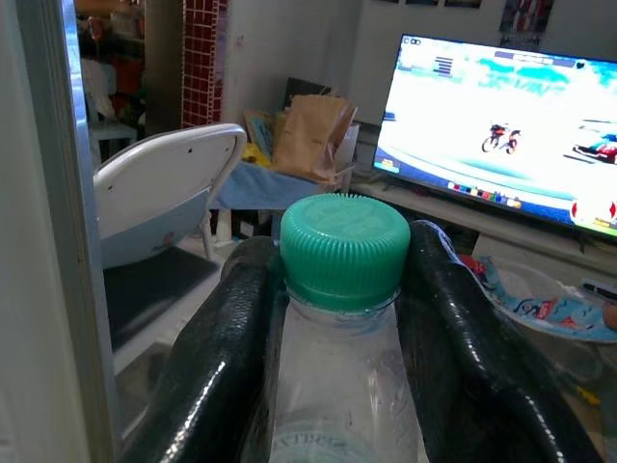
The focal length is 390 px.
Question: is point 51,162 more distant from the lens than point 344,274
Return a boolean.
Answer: True

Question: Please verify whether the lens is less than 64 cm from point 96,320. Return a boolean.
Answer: True

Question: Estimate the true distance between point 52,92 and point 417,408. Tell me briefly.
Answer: Around 39.7 cm.

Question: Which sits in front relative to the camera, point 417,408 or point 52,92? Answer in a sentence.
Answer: I'd say point 417,408.

